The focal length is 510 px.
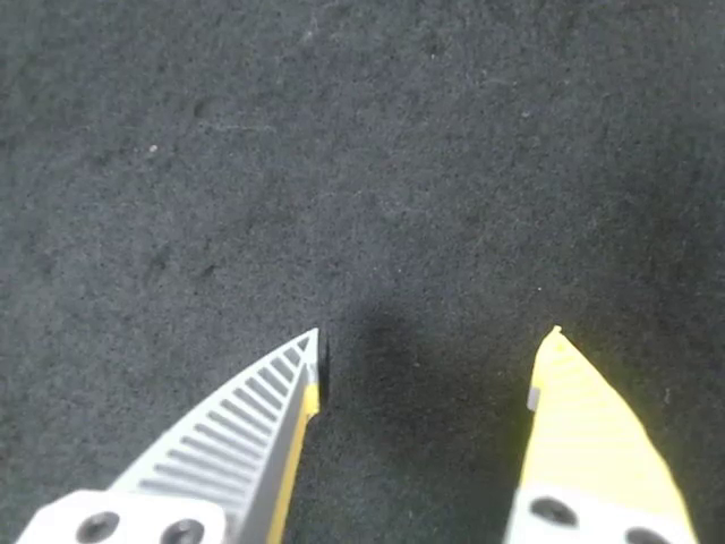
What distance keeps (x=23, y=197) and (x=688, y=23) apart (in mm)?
187

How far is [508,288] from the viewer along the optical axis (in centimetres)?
14.1

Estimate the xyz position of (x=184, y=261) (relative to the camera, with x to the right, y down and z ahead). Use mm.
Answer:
(-46, -1, 141)

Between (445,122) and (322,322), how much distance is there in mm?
64

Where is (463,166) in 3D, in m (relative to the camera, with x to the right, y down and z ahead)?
(0.031, -0.027, 0.140)

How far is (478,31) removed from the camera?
14.0 centimetres

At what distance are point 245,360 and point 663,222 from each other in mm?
120

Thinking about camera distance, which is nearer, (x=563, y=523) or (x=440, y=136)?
(x=563, y=523)

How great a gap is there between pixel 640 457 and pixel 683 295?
0.073 metres

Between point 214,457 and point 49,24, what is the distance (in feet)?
0.415

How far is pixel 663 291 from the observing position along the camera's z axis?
141 mm

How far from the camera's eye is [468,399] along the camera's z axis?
5.59 inches

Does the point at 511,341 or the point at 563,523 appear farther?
the point at 511,341

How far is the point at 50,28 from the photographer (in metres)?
0.140

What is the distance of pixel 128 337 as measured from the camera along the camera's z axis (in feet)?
0.466

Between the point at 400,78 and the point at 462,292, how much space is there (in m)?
0.061

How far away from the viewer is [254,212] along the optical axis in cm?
14.1

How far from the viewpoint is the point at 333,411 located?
142 mm

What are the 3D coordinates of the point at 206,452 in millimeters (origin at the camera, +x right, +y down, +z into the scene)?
(-24, 31, 86)

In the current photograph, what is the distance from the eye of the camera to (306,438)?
142 millimetres

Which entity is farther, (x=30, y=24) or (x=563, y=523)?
(x=30, y=24)
